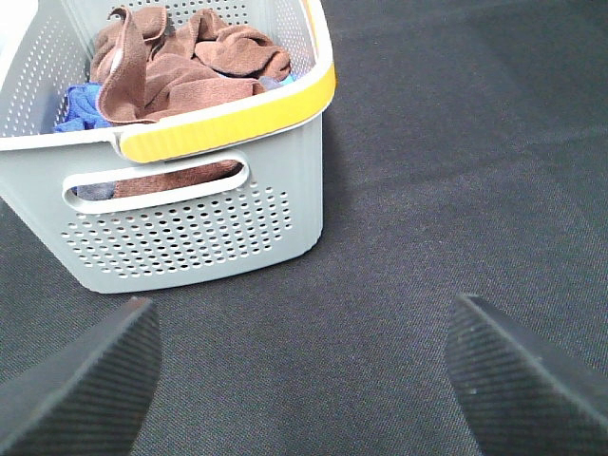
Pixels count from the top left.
how far between the blue cloth at (81, 105) and the spot at (160, 216)
In meters, please.
=> 0.216
distance the spot at (270, 114) and the grey basket at (200, 229)
In meters, please.
=> 0.123
Does the brown towel at (166, 80) or the spot at (160, 216) sit farther from the camera?
=> brown towel at (166, 80)
